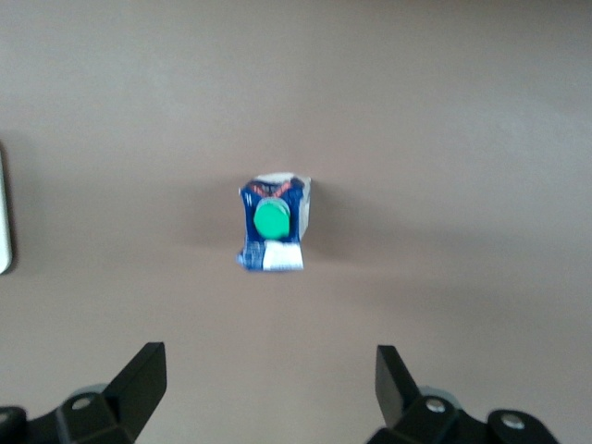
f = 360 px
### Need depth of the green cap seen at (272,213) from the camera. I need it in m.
Approximately 0.314 metres.

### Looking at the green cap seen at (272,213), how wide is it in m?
Around 0.032 metres, I'd say.

